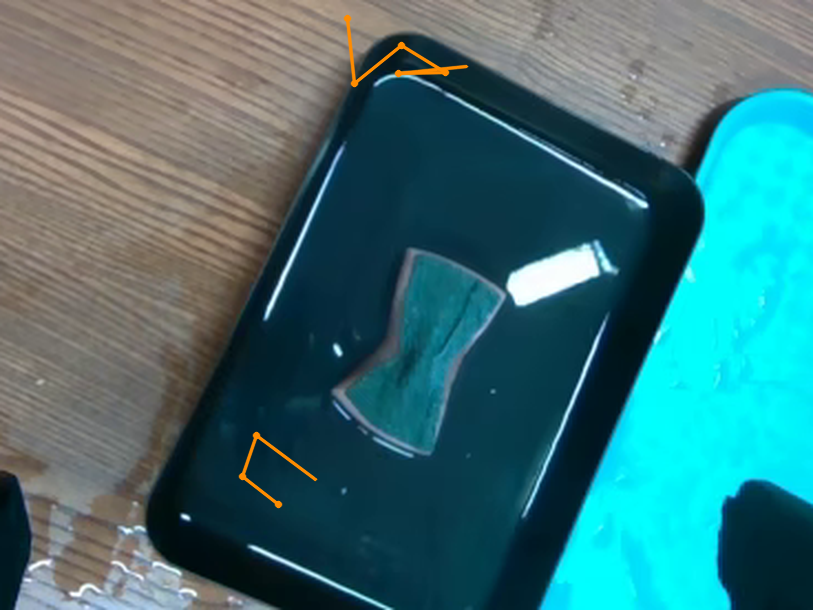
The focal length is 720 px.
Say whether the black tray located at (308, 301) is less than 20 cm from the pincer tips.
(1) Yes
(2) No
2
